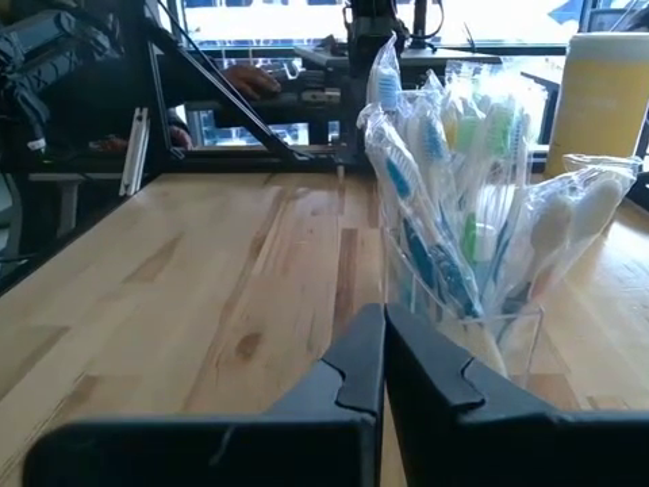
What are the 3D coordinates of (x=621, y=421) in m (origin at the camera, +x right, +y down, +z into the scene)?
(0.024, 0.014, 0.034)

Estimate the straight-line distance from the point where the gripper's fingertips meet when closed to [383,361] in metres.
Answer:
0.031

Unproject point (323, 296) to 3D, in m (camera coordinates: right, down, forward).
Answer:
(0.000, 0.045, 0.375)

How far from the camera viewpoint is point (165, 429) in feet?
0.115

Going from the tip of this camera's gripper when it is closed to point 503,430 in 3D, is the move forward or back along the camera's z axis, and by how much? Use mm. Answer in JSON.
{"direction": "back", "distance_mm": 64}

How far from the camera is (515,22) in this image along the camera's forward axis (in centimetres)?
292.8

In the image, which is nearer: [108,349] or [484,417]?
[484,417]

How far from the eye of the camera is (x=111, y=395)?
27.4cm

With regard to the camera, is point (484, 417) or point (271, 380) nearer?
point (484, 417)

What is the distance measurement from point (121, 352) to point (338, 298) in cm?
16.8

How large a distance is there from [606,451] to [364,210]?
0.516 m

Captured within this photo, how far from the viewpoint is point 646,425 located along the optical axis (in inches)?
1.33

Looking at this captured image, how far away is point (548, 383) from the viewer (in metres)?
0.271

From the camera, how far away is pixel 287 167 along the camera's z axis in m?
0.701

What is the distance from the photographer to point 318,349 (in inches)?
12.14

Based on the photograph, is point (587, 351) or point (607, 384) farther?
point (587, 351)

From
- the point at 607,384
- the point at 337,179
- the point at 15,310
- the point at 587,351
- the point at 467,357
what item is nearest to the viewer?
the point at 467,357

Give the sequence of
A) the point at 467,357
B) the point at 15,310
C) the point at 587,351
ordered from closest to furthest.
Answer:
the point at 467,357 < the point at 587,351 < the point at 15,310

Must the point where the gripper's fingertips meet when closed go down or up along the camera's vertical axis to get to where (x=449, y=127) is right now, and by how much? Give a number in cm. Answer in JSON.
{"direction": "up", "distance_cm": 8.1}

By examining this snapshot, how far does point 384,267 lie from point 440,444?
35.8 centimetres

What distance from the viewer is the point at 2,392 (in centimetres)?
27.9

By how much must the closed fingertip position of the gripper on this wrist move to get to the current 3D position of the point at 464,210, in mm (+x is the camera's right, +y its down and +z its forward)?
(57, -36, 117)

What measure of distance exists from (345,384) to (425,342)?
2.2 centimetres

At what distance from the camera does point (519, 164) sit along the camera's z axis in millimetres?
227

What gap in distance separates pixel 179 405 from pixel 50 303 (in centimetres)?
18.6

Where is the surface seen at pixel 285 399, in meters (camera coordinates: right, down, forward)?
(-0.005, 0.022, 0.061)

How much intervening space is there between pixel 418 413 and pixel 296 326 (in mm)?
267
